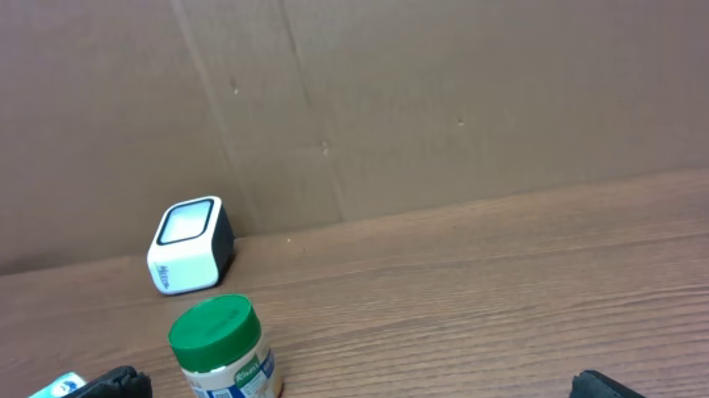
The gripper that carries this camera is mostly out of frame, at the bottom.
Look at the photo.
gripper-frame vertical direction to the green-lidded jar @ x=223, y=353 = down
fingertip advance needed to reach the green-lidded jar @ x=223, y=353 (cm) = 17
